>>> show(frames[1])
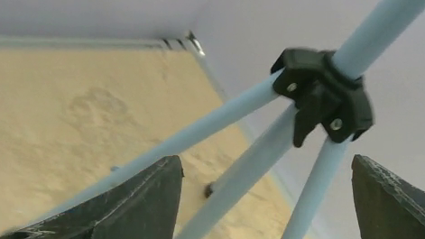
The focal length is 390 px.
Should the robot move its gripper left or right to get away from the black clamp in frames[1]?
left
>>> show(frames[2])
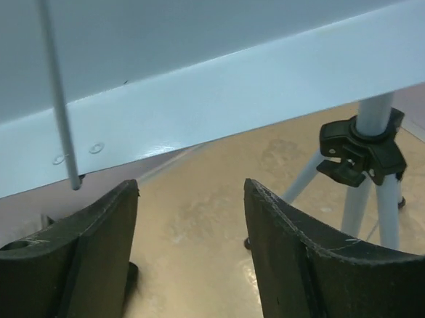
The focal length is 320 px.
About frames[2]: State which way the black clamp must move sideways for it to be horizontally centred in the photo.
left
